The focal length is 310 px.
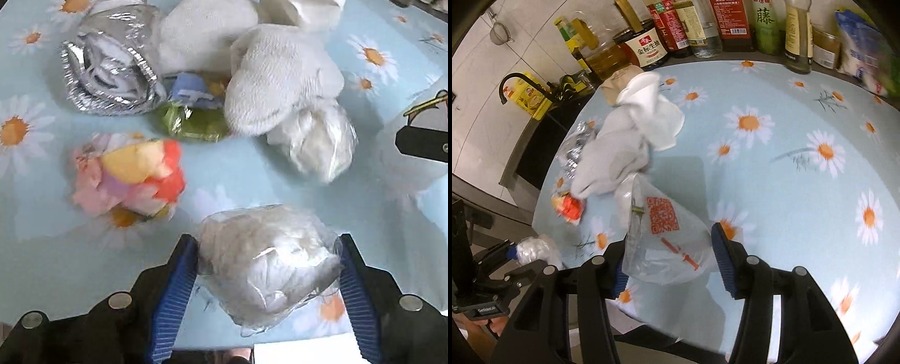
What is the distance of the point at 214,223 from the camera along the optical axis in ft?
0.391

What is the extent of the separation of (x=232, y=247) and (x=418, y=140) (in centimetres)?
13.6

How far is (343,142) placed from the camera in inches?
7.34

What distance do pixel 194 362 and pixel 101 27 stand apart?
0.524m

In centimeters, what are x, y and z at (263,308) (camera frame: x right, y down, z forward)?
(1.2, 4.1, 9.5)

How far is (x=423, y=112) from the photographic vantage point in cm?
16.5

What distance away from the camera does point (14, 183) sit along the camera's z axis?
171 mm

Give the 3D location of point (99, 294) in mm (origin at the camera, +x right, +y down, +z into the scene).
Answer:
(-72, 64, 162)

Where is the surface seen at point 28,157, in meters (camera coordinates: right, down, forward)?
(-0.131, -0.014, 0.179)

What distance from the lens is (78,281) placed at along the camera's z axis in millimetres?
162

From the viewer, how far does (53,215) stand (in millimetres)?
171

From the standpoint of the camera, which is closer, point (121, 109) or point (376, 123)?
point (121, 109)

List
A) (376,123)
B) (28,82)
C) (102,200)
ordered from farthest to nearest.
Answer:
(376,123), (28,82), (102,200)

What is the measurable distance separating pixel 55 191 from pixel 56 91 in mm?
76

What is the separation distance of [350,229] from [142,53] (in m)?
0.180

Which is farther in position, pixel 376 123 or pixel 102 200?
pixel 376 123

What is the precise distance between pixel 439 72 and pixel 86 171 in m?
0.404

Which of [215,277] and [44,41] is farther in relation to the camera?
[44,41]

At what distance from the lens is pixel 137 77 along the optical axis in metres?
0.175

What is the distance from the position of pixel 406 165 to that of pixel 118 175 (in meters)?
0.185

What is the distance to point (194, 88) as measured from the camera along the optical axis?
19.7 cm

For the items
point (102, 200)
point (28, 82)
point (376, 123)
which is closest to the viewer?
point (102, 200)

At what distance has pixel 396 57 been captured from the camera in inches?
11.74
